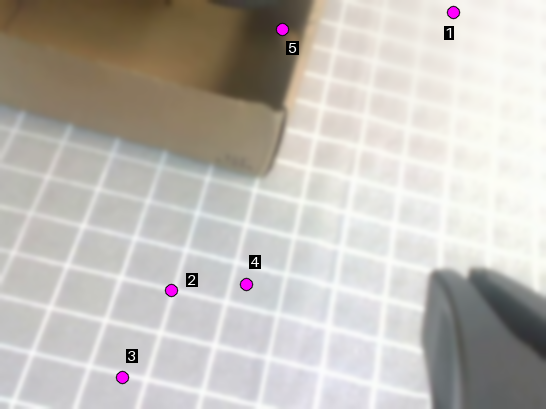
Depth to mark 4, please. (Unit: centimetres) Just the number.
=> 46.9
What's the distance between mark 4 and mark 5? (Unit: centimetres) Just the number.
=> 29.9
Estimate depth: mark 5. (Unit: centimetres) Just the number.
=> 58.4
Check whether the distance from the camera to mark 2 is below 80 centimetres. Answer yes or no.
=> Yes.
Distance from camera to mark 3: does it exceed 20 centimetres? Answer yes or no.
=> Yes.
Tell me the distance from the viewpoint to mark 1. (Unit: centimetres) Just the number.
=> 62.9
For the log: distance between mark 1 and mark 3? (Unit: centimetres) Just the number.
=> 55.2
